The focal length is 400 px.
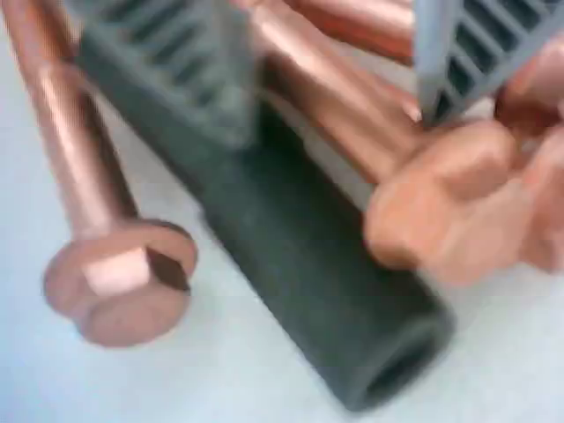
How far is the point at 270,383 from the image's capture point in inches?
6.42

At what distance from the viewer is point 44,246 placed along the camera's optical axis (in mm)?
136

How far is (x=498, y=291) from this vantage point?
14.8 cm

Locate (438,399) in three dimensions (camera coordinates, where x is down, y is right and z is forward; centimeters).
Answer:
(8.1, 7.0, 16.9)

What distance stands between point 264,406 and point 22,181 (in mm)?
125

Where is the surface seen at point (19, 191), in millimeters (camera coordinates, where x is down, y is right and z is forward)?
(-5, -80, 127)

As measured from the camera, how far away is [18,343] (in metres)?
0.152

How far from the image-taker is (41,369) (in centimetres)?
15.8

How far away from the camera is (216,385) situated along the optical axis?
0.163 m

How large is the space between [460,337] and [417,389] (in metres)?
0.030

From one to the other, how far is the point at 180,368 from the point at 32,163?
0.305 ft

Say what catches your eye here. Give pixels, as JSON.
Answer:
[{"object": "bolt shaft", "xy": [335, 115]}, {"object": "black sleeve", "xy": [326, 292]}, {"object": "hex-headed bolt", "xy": [115, 274]}]

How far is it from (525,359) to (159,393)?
0.488 feet

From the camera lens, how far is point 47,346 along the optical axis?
15.3 cm

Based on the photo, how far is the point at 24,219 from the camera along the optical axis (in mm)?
131
